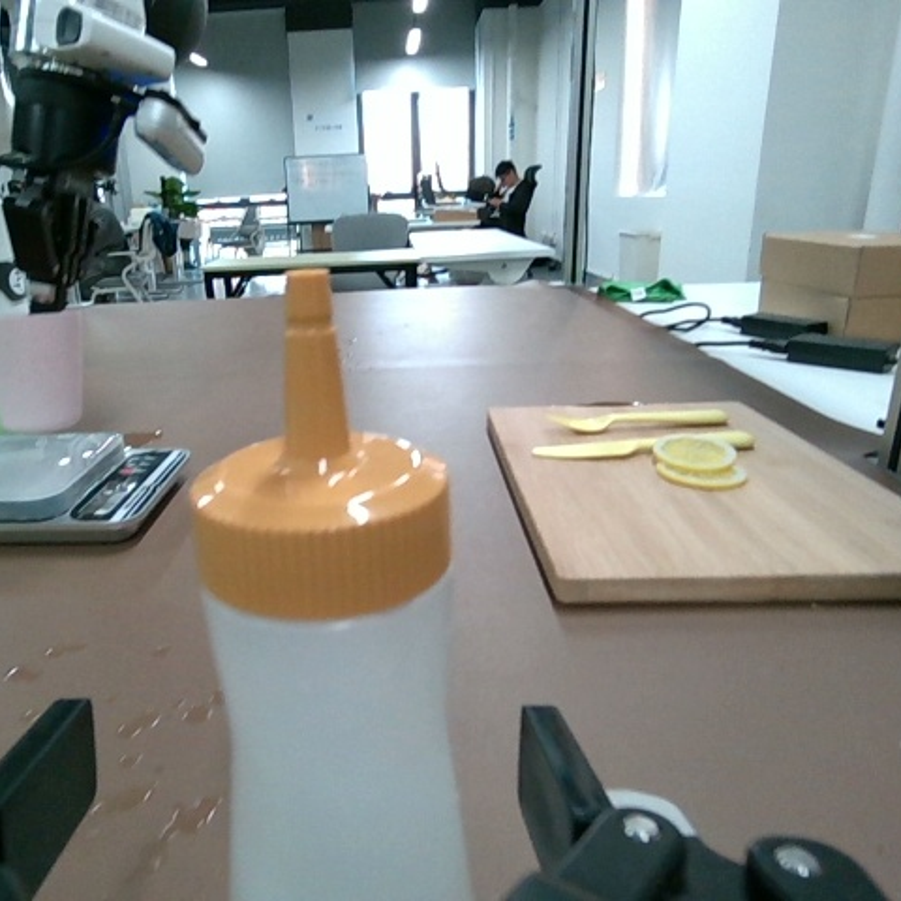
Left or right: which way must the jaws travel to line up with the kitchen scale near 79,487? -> left
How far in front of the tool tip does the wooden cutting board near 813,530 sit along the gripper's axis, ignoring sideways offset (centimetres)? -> 26.1
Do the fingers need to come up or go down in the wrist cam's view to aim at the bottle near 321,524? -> up
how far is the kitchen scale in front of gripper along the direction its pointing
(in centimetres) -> 35.0
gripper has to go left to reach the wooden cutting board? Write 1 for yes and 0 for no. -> 0
